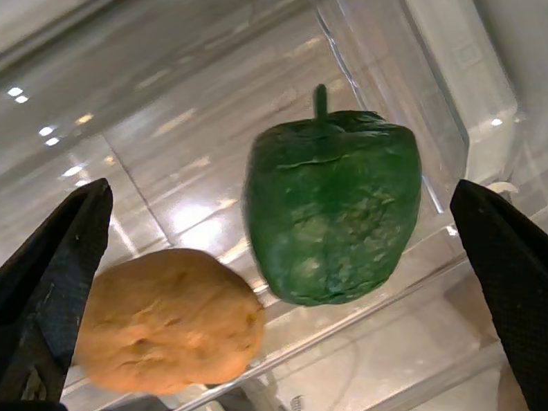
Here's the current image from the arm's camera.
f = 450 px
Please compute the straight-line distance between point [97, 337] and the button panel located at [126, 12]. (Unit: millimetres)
I can't tell, because I don't see any button panel.
